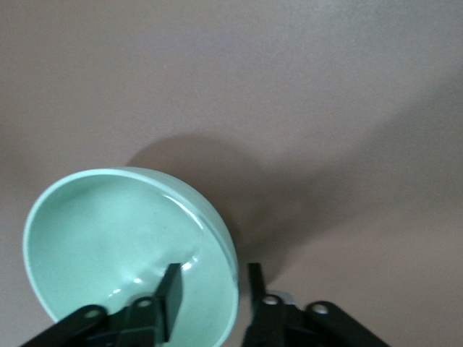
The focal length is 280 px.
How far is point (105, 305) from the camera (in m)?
0.183
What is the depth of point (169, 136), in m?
0.188
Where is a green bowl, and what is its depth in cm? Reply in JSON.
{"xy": [105, 230], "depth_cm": 18.4}
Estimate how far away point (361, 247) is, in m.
0.184
